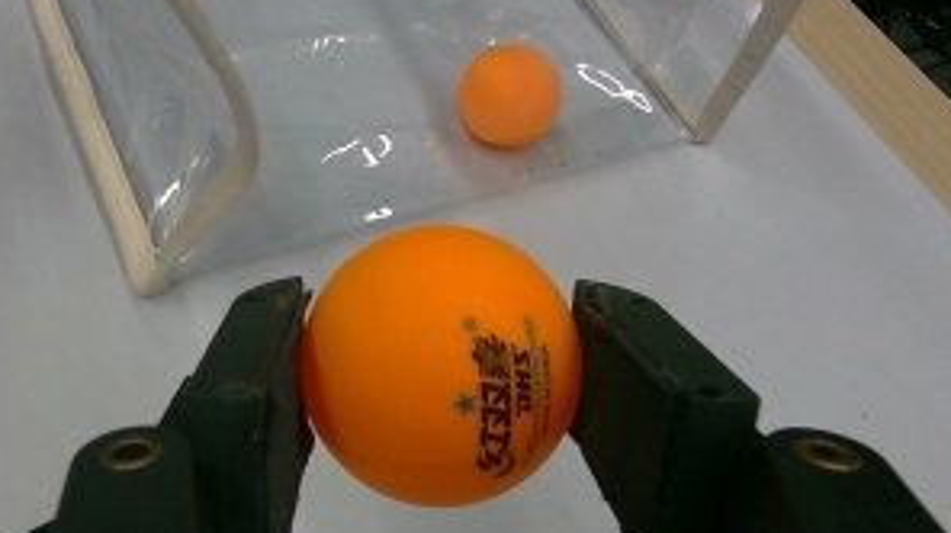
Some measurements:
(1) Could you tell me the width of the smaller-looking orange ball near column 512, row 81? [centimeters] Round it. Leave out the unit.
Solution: 4
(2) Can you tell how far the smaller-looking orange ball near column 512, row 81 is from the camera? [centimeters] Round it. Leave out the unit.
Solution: 26
